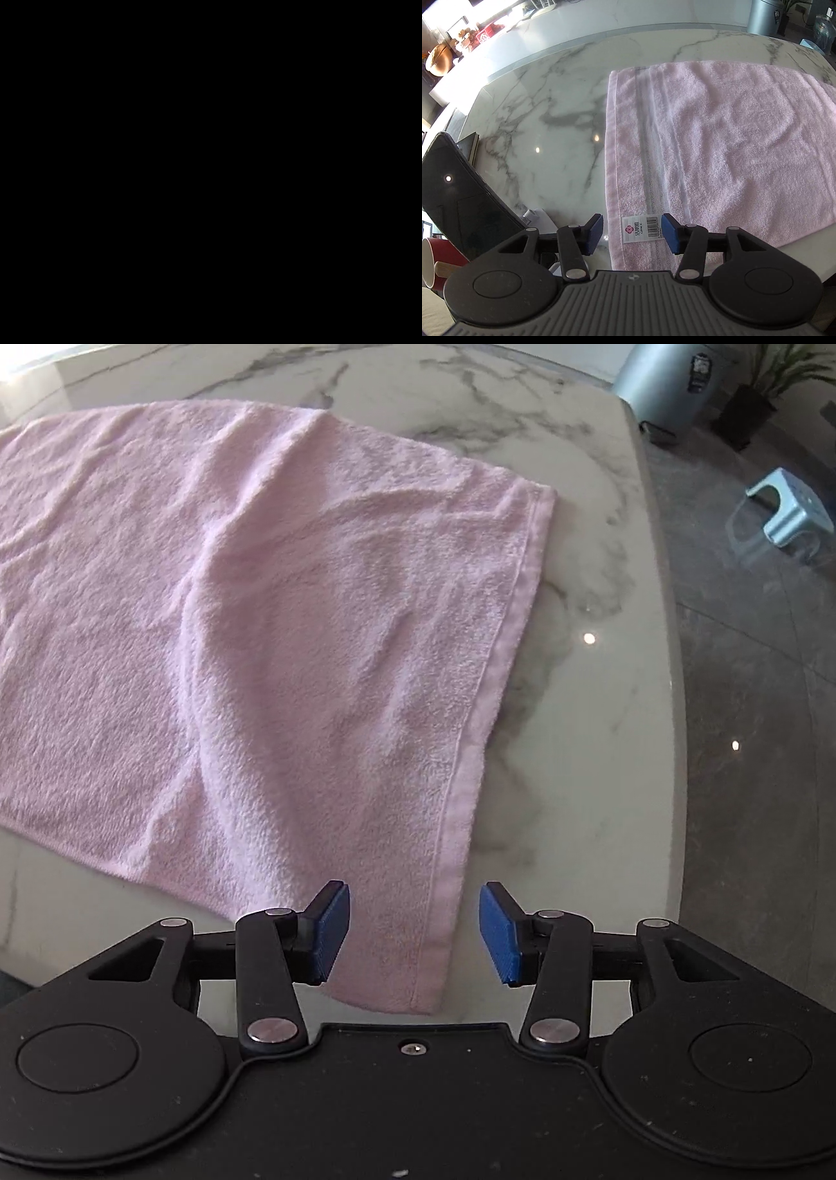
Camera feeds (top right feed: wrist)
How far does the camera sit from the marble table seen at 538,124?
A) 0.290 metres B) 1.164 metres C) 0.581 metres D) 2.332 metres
A)

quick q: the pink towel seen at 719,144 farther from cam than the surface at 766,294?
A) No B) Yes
B)

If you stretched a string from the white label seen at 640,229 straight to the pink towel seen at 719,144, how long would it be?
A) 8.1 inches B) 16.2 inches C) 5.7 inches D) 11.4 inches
C)

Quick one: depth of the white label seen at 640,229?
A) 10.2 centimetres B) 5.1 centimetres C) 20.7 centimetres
C)

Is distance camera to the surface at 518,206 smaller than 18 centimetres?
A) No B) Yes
A)

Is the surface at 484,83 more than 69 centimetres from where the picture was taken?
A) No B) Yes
B)

